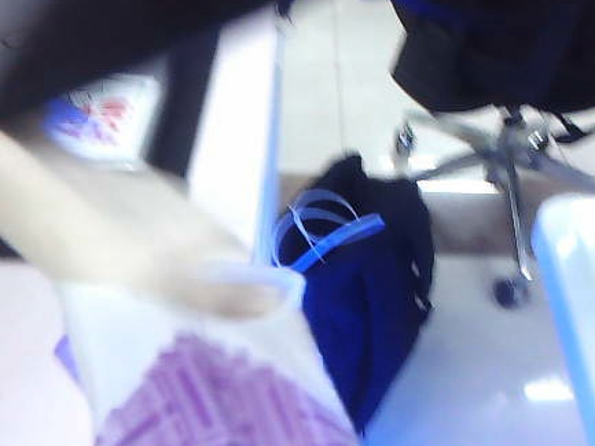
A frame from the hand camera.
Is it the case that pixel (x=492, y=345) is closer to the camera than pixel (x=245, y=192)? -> no
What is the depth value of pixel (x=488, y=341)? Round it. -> ~116 cm
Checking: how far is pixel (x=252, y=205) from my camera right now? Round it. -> ~37 cm
